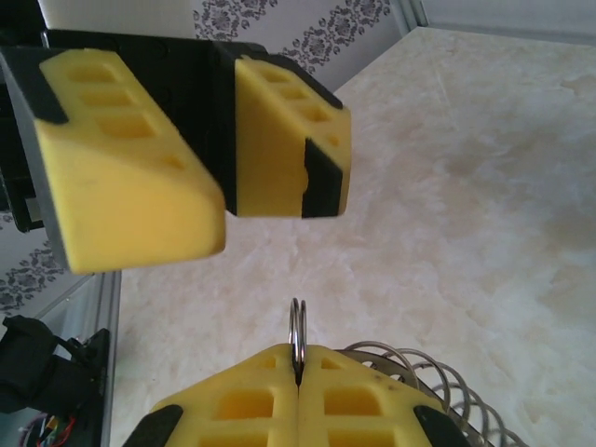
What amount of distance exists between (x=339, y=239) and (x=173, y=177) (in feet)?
1.19

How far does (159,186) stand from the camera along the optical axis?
0.07 metres

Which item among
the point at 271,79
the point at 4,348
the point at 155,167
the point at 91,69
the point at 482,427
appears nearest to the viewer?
the point at 155,167

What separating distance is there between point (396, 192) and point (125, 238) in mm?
381

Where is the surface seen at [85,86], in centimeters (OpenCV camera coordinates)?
(-5.0, -3.3, 8.6)

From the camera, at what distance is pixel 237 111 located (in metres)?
0.13

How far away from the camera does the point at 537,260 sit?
0.953 ft

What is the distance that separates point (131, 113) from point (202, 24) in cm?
60.8

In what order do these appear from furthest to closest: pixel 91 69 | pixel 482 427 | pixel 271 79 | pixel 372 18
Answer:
pixel 372 18 → pixel 482 427 → pixel 271 79 → pixel 91 69

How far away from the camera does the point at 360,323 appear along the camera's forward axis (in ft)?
1.11

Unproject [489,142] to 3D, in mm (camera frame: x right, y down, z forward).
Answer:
(208, -93, 396)

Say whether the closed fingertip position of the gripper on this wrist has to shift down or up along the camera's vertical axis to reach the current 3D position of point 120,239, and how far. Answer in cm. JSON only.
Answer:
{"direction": "up", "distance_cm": 3.3}

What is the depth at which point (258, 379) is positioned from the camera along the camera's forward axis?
73 mm

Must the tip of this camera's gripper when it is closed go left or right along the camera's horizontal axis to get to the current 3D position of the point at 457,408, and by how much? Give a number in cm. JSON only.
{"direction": "right", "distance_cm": 11.1}

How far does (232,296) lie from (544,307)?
0.33m

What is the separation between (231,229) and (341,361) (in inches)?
19.50

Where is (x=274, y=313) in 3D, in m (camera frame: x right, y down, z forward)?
(-0.027, 0.095, 0.406)

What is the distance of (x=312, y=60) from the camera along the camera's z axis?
0.69 meters

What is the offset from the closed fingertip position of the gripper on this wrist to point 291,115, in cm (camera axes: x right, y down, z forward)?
(-0.3, -6.7, 1.1)

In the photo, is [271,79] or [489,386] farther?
[489,386]

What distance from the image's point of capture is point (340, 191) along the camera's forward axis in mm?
94

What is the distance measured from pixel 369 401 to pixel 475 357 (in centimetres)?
24.0

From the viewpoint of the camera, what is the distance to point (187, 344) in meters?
0.45

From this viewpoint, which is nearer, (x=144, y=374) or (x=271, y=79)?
(x=271, y=79)

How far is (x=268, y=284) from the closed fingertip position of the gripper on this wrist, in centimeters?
35.1

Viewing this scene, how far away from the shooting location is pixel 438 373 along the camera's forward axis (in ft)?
0.91
